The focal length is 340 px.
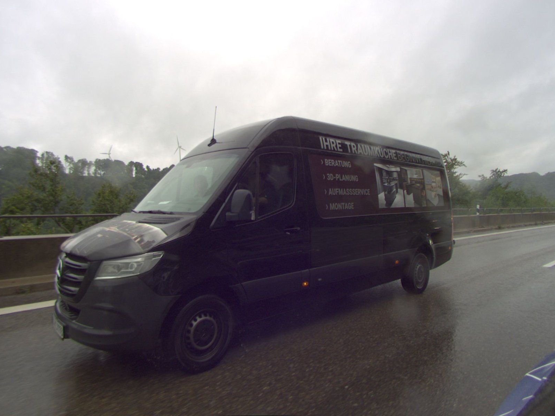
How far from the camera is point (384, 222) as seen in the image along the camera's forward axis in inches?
198

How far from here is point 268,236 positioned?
3.60m

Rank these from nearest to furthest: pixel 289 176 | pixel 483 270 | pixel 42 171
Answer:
pixel 289 176
pixel 483 270
pixel 42 171

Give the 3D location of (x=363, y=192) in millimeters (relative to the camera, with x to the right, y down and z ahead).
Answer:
(1199, -206, 4860)

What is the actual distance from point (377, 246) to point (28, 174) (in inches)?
506

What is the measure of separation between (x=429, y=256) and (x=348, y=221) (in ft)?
8.07

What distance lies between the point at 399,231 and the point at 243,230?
10.1ft

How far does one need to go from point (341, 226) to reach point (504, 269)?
233 inches

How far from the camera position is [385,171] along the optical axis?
17.6ft

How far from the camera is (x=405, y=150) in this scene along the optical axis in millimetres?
5823

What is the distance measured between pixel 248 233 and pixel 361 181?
213 centimetres

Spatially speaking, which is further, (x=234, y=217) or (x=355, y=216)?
(x=355, y=216)

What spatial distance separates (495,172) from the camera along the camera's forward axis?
52.7 meters

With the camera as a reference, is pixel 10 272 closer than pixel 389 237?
No

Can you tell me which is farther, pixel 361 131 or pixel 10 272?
pixel 10 272

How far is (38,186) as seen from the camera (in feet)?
40.2

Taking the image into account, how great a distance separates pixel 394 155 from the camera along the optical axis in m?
5.64

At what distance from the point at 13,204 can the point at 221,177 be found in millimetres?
11081

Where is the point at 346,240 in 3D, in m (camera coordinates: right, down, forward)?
(0.89, 0.40, 4.49)

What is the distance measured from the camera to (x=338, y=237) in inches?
171

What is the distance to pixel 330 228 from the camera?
13.8 feet

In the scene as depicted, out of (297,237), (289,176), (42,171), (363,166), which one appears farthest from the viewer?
(42,171)

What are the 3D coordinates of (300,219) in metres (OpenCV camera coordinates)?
(0.26, 0.13, 3.87)
